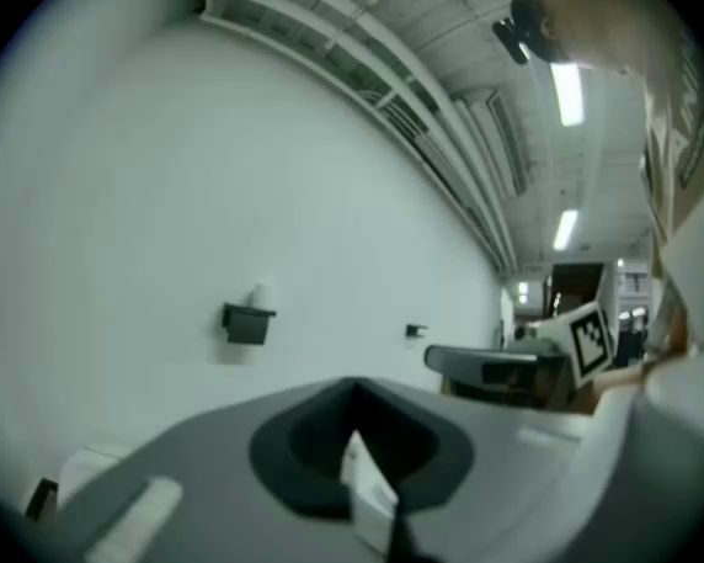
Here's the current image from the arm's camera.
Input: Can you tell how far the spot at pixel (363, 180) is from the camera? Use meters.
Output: Looks like 1.046 m.
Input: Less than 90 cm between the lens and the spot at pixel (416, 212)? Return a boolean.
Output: False
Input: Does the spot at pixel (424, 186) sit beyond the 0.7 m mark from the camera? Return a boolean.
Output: True
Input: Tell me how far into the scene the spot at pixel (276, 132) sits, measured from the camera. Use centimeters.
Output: I'd estimate 70.5 cm.
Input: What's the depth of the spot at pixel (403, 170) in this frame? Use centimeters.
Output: It's roughly 132.5 cm from the lens.
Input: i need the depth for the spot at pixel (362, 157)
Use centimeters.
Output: Depth: 104.7 cm.
